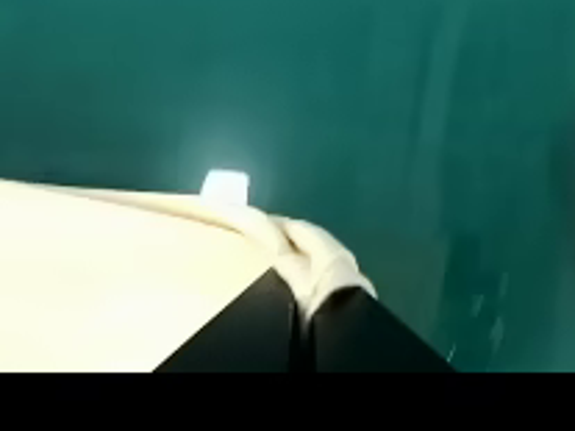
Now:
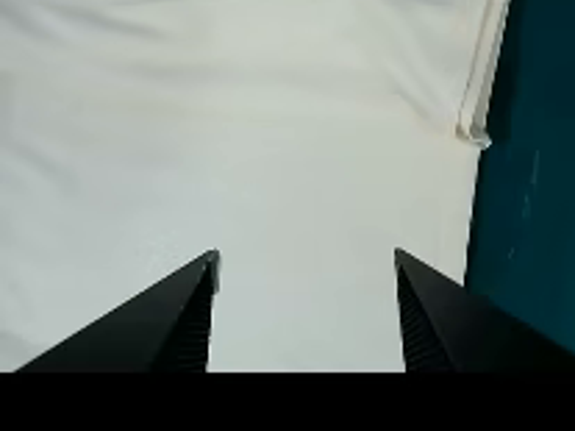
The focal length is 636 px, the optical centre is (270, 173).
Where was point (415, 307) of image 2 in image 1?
on the gripper
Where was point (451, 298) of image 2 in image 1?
on the gripper
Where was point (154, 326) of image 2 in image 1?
on the gripper
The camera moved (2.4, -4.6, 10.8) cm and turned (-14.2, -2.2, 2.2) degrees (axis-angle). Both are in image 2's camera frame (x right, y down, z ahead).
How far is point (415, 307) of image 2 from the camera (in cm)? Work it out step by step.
Match in image 1: it moves with the camera, so can't triangulate
Estimated depth ≈ 14.2 cm
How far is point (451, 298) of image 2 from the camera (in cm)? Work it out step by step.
Match in image 1: it moves with the camera, so can't triangulate
Estimated depth ≈ 13.2 cm
